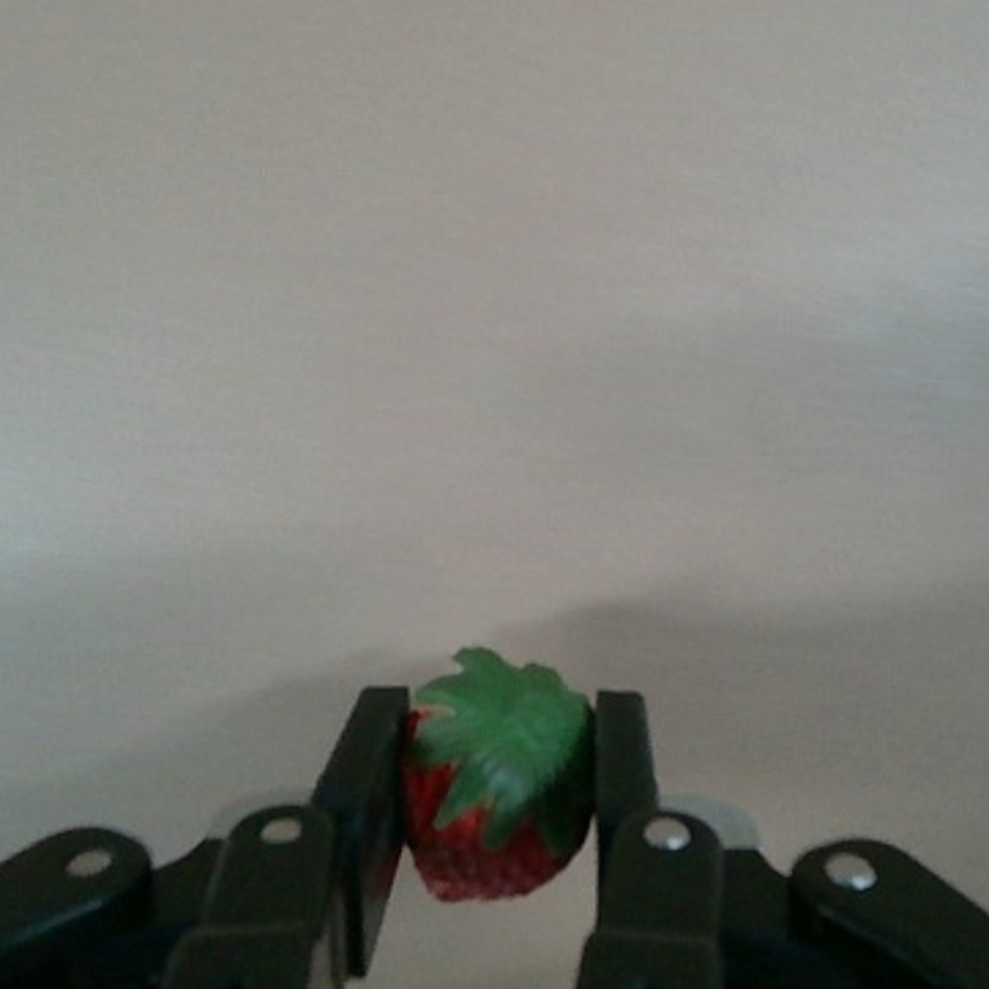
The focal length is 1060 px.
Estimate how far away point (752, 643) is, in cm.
20.5
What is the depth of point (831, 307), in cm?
21.0
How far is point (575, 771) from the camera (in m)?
0.15
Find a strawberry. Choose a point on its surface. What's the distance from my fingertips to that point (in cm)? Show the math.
Where the fingertips would meet: pixel (499, 792), depth ≈ 16.4 cm
Strawberry: pixel (493, 804), depth ≈ 14.0 cm
Ahead = object depth − fingertip depth = 14.0 − 16.4 = -2.4 cm
Right of the fingertips ≈ 0.1 cm
Down from the fingertips ≈ -0.8 cm
Straight-line distance = √(ahead² + right² + down²) = √((-2.4)² + 0.1² + (-0.8)²) = 2.5 cm
